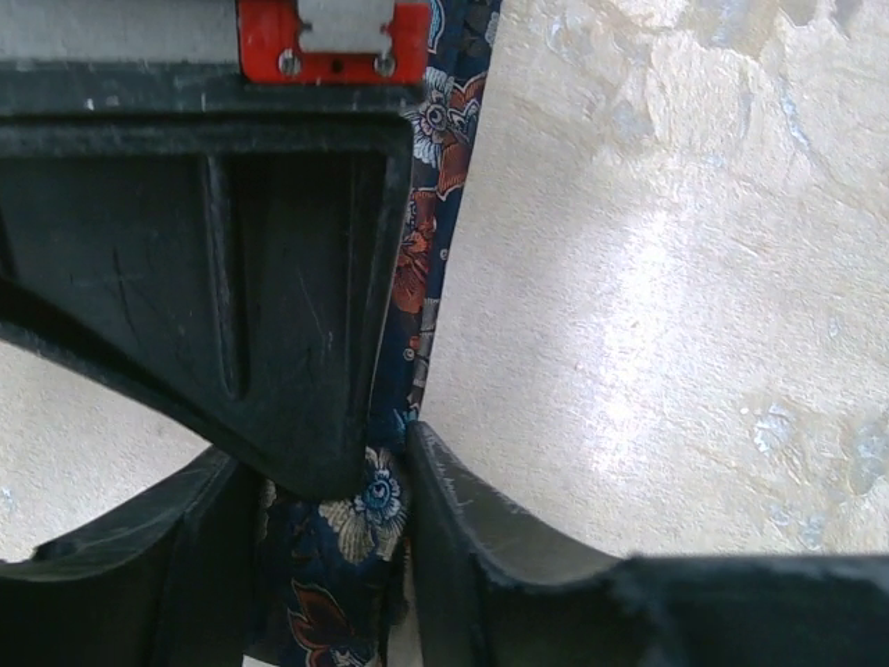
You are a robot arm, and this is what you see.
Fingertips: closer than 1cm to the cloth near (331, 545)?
No
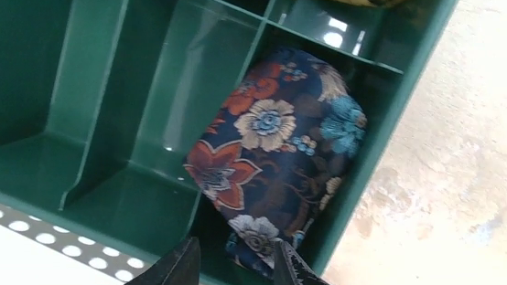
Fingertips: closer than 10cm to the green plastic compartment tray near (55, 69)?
No
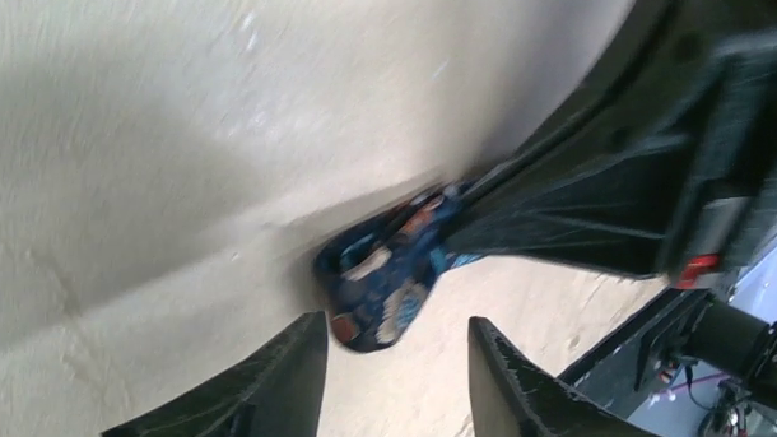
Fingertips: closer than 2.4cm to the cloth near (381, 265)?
No
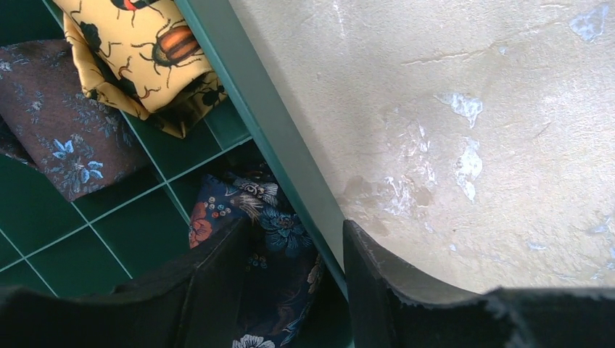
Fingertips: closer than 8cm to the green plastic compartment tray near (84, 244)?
No
